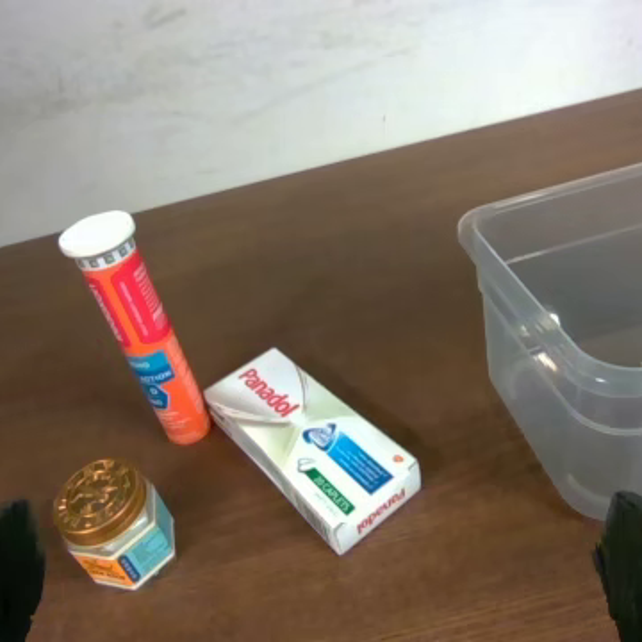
<question>If this photo were rotated a quarter turn anticlockwise, which part would the slim orange tube end up in, top or bottom?
Options: top | bottom</question>
<answer>bottom</answer>
<question>If the camera swivels sideways, in which direction, left or right, does the slim orange tube get centred before it is lost?
Options: left | right</question>
<answer>left</answer>
